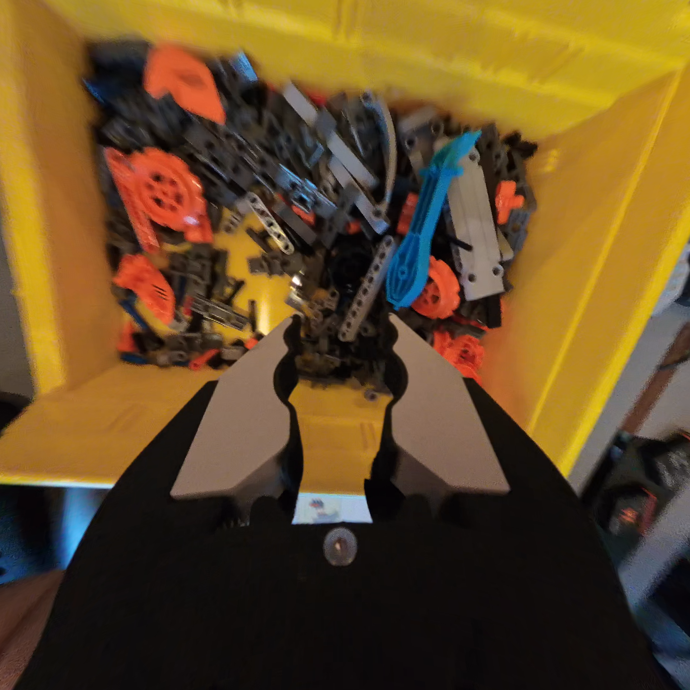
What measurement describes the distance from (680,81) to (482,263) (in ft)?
0.31

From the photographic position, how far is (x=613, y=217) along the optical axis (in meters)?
0.14

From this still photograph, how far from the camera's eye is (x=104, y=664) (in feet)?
0.13

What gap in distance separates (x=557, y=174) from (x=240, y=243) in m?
0.20

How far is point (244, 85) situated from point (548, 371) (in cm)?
22.8

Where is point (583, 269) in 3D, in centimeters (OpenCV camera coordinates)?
(12.3, -3.9, 15.0)

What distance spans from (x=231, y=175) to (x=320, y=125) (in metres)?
0.06

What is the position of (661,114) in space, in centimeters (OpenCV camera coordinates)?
(13.4, -9.7, 12.2)

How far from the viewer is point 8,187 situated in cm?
13.5

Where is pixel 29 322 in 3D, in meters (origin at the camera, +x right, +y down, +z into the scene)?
(-0.170, -0.012, 0.155)

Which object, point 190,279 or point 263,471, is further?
point 190,279

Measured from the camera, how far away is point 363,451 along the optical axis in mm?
169

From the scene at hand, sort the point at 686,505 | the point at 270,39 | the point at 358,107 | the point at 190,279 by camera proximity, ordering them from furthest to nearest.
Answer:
the point at 686,505 > the point at 190,279 > the point at 358,107 > the point at 270,39

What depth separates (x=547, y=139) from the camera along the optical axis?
0.581 feet

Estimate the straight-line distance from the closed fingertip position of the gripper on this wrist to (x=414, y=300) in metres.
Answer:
0.06

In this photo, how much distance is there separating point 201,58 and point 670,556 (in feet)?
2.14

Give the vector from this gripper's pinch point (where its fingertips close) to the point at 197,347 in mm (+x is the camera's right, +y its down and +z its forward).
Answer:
(-106, 15, 58)

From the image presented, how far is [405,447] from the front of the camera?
0.07 meters

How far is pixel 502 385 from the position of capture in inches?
7.72

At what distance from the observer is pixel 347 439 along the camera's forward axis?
0.18m

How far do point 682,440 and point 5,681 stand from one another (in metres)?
0.61

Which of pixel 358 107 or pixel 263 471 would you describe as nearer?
pixel 263 471

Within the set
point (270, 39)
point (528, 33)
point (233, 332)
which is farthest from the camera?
point (233, 332)

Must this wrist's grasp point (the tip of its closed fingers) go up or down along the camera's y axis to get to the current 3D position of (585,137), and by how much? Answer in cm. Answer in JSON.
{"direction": "up", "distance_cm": 9.7}

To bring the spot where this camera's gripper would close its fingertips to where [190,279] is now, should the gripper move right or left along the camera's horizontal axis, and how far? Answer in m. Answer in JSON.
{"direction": "left", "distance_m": 0.102}

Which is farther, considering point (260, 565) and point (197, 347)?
point (197, 347)

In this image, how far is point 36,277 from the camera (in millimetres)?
149
